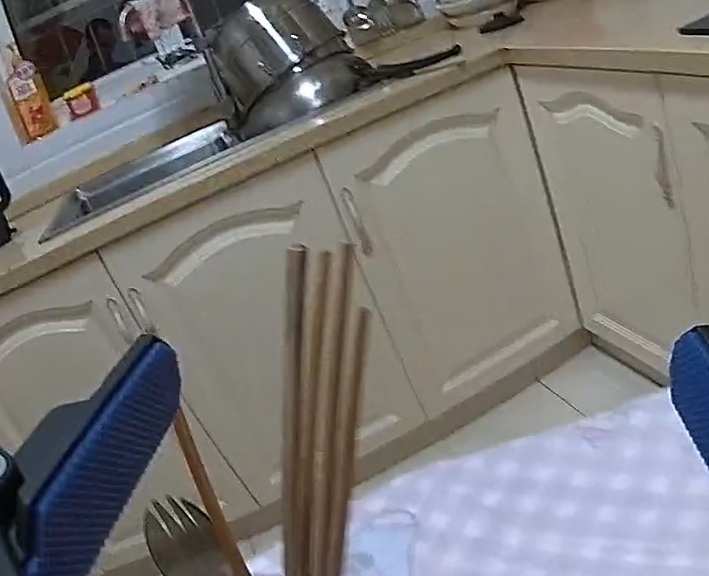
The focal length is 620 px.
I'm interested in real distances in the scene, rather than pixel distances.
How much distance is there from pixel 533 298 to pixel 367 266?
41.9cm

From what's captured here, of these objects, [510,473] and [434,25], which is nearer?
[510,473]

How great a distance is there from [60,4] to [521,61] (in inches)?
47.72

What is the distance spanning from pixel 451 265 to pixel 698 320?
50.5 cm

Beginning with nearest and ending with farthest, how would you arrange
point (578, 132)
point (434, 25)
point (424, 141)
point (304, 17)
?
1. point (578, 132)
2. point (424, 141)
3. point (304, 17)
4. point (434, 25)

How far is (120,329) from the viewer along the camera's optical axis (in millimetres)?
1081

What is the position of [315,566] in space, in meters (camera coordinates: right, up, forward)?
(-0.017, -0.103, 0.211)

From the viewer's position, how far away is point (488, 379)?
1.393 m

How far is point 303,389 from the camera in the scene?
0.676ft

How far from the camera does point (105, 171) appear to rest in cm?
150.4

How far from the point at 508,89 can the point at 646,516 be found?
3.331ft

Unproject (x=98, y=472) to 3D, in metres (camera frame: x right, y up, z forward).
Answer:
(-0.040, -0.030, 0.088)

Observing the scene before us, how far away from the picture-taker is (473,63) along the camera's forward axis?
110.0 cm

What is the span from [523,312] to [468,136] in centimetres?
43.9

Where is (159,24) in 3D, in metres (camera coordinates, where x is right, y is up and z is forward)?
(-0.454, 0.567, 1.246)

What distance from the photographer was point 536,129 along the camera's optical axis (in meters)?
1.171

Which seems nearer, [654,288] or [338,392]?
[338,392]

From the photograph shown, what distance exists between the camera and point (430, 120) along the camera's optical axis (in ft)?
3.696

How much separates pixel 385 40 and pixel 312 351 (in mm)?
1530

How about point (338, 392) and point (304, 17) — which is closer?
point (338, 392)

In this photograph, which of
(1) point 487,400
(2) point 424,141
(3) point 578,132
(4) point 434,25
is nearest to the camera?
(3) point 578,132

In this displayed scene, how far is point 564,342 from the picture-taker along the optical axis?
1435mm

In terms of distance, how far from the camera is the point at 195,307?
111.1cm
